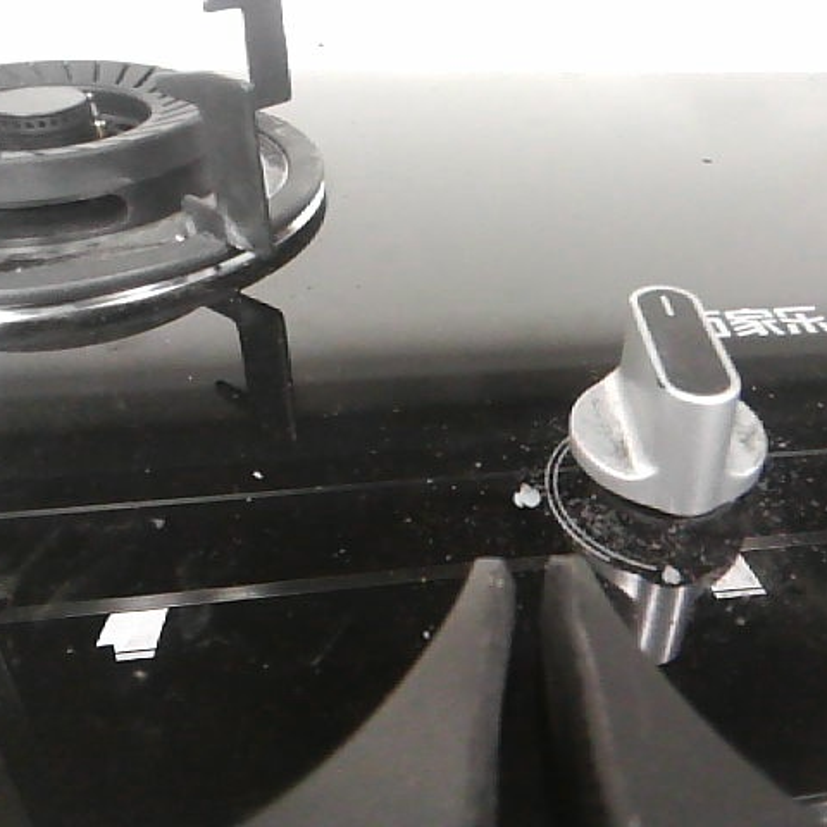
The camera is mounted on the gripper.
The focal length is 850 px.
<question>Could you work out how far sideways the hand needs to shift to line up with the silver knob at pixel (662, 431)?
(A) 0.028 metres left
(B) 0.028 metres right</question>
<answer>B</answer>
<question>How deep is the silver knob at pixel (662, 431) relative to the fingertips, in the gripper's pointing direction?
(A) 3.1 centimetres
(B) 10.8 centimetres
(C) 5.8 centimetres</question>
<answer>C</answer>
